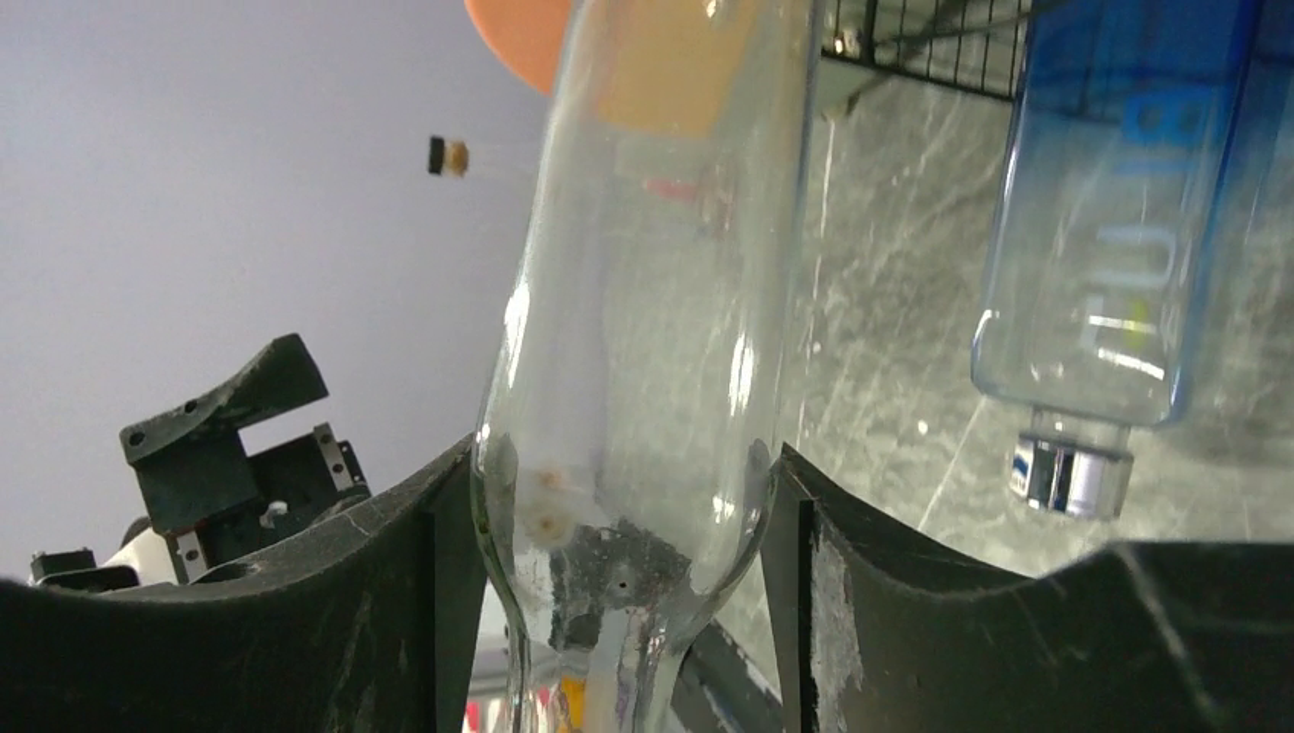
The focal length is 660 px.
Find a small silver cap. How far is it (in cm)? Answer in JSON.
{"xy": [1067, 474], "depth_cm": 21.3}
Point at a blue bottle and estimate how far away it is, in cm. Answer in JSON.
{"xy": [1071, 321], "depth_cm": 21.1}
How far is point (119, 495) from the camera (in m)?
0.769
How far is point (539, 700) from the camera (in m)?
0.110
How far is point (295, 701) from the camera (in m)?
0.062
